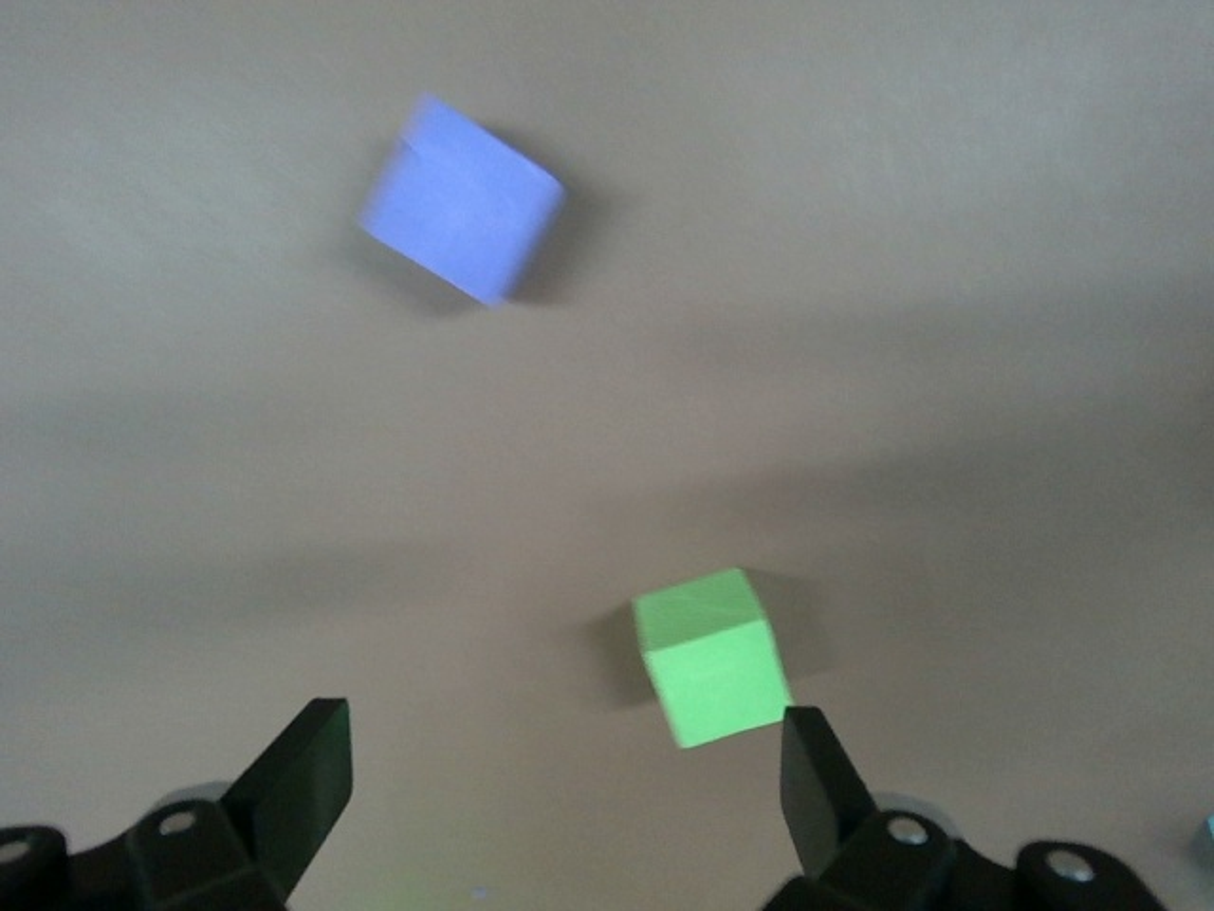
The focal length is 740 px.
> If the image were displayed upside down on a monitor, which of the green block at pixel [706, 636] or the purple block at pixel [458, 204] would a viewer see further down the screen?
The purple block
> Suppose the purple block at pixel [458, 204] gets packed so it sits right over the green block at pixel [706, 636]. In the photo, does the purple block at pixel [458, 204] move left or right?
Right
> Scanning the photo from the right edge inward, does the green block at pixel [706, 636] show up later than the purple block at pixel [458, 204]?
No
